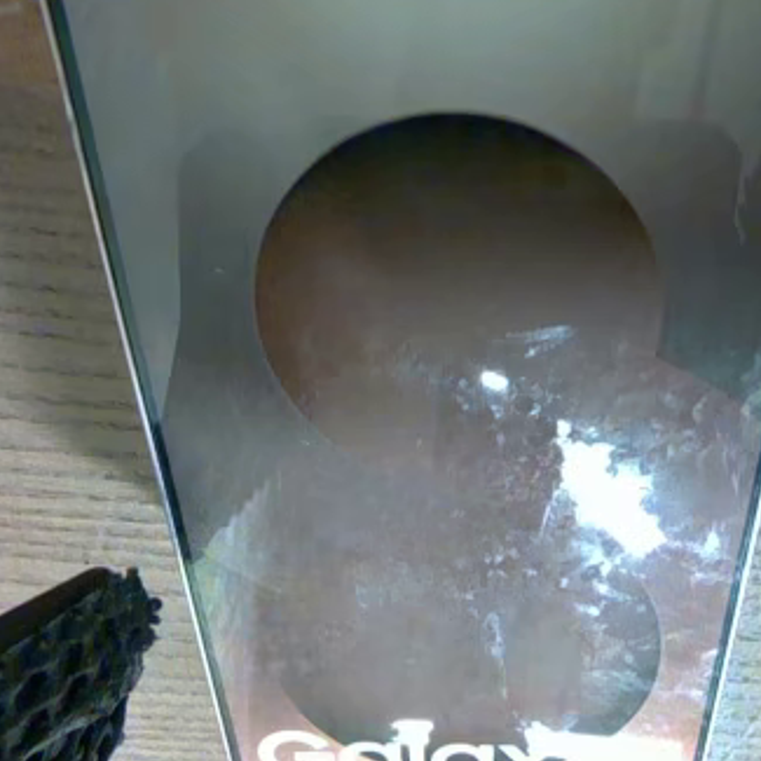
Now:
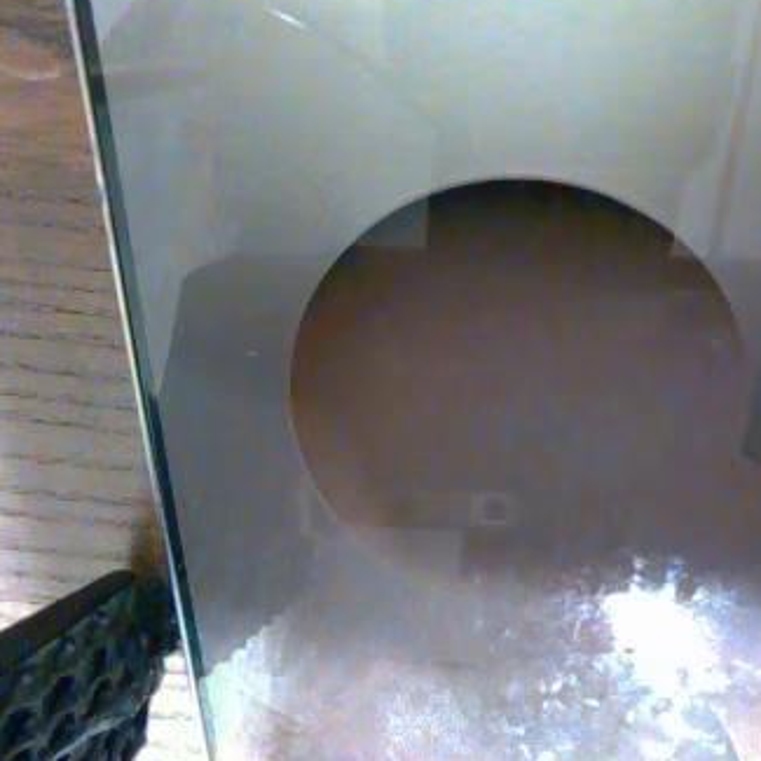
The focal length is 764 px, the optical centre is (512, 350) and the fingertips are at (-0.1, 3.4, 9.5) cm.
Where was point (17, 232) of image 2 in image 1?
out of view
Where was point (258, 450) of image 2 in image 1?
[229, 357]
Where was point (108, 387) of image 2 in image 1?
[88, 302]
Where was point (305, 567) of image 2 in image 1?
[276, 459]
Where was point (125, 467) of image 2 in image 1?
[109, 374]
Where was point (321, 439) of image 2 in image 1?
[285, 348]
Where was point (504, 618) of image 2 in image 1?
[452, 500]
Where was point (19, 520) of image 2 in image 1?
[13, 423]
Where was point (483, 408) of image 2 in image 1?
[427, 317]
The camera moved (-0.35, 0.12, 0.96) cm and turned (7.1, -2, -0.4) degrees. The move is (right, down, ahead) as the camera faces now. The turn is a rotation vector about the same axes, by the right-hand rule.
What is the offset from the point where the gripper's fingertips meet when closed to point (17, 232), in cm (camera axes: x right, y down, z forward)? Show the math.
Same point in image 1: out of view, so can't triangulate
Estimated depth ≈ 7.8 cm
Right of the camera = (x − centre x) × depth / focal length = (17 − 512) × 7.8 / 764 = -5.1 cm
Down from the camera = (y − centre y) × depth / focal length = (232 − 350) × 7.8 / 764 = -1.2 cm
From the fingertips = (right, down, depth) − fingertips = (-5.1, -1.2, 7.8) − (-0.1, 3.4, 9.5) = (-5.0, -4.6, -1.7) cm
Would closing now pinch that exact spot? no
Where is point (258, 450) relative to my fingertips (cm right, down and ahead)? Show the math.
Same point in image 1: (229, 357)
Lens distortion: small
Corrected for the turn = (229, 357) rotated by (-7.1, 2, 0.4) degrees = (256, 450)
Shift in x = 256 − 258 = -2 px, too small to triangulate
Estimated depth ≈ 7.7 cm
Right of the camera = (x − centre x) × depth / focal length = (258 − 512) × 7.7 / 764 = -2.6 cm
Down from the camera = (y − centre y) × depth / focal length = (450 − 350) × 7.7 / 764 = 1.0 cm
From the fingertips = (right, down, depth) − fingertips = (-2.6, 1.0, 7.7) − (-0.1, 3.4, 9.5) = (-2.5, -2.4, -1.8) cm
Would closing now pinch that exact spot? no
